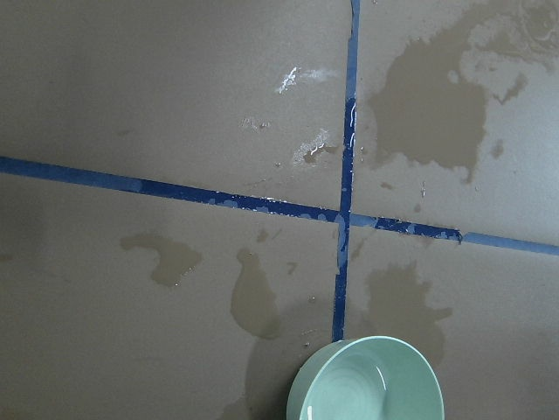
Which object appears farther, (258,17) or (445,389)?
(445,389)

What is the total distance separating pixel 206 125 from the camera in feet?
0.970

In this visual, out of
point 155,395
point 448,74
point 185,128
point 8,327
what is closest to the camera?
point 8,327

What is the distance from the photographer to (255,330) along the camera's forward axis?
11.57 inches

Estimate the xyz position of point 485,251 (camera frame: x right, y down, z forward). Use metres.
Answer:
(0.196, 0.037, 0.388)

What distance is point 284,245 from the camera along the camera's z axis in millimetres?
310

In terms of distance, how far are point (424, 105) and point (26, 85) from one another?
0.319 meters

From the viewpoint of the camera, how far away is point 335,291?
0.322 m

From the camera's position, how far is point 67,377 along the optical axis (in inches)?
9.67

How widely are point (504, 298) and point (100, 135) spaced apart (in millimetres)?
382

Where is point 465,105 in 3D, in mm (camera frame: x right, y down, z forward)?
(184, -105, 401)

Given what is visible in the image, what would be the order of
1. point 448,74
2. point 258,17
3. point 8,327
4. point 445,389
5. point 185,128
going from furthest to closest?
point 448,74
point 445,389
point 258,17
point 185,128
point 8,327

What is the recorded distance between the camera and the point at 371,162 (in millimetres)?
349

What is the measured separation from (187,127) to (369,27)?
195 millimetres

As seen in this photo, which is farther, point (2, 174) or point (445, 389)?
point (445, 389)

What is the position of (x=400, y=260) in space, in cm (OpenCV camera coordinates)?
(10.4, 4.1, 35.0)

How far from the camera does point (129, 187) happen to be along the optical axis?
0.271 metres

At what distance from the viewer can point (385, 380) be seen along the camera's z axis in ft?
1.056

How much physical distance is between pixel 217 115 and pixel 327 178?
3.92 inches

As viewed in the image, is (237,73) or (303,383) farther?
(237,73)

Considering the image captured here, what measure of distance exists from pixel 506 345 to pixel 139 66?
1.316 ft

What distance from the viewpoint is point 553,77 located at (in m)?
0.461

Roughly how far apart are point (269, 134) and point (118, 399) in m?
0.209
